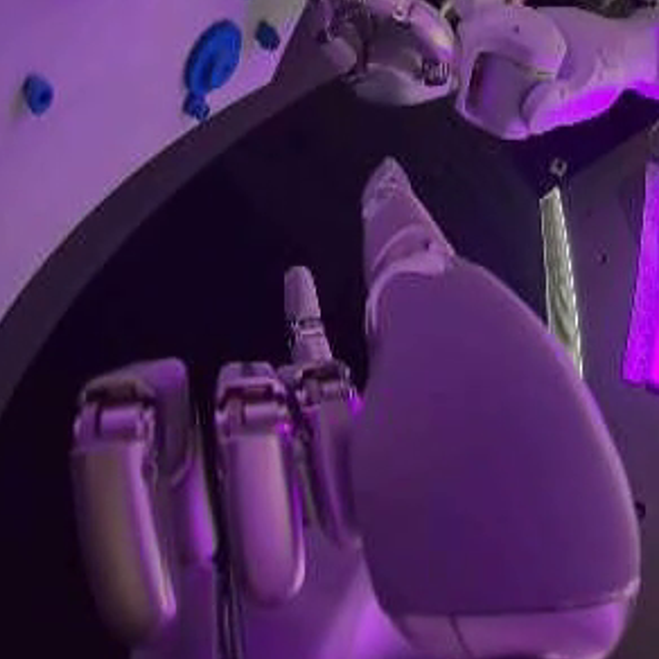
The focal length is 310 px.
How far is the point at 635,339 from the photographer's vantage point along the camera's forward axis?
0.326 metres

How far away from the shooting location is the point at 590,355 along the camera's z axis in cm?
126.5

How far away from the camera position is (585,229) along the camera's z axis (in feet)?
5.326

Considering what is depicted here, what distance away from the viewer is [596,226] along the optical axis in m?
1.534

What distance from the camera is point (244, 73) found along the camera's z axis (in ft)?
1.020

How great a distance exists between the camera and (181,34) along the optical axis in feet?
0.600

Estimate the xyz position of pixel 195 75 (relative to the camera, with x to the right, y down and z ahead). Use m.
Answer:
(-0.124, -0.174, 0.222)

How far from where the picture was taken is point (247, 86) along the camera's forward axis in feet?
1.117

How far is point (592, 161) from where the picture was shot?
1769mm

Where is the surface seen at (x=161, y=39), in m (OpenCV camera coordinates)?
(-0.130, -0.165, 0.169)

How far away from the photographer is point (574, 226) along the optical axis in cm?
173.6

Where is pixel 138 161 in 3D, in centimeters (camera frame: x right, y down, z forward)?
(-18.6, -12.5, 24.9)
